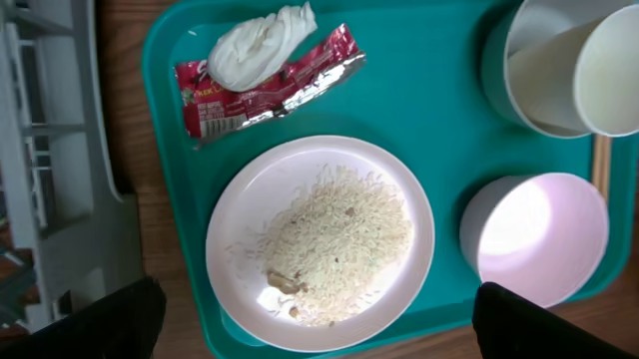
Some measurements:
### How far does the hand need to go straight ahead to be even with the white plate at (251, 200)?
14.7 cm.

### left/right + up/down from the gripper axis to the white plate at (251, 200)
Left 5.3 cm; down 5.2 cm.

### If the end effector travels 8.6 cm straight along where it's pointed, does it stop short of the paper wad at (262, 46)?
Yes.

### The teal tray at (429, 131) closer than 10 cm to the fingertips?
No.

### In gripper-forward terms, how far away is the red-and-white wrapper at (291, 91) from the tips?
16.3 cm.

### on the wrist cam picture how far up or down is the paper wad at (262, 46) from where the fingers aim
Up 5.8 cm.

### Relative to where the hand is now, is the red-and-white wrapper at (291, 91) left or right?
Left.

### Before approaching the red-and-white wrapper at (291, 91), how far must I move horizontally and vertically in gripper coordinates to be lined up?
Left 2.0 cm; up 2.8 cm.

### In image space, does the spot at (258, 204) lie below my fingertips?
No.

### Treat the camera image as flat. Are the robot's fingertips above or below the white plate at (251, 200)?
Below.

